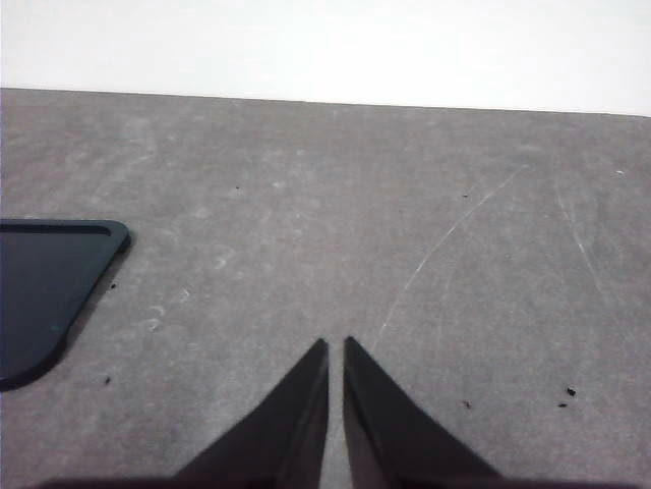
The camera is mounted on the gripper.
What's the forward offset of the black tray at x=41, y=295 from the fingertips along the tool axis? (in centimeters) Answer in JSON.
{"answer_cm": 16.5}
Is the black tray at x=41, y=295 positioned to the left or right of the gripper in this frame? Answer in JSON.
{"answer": "left"}
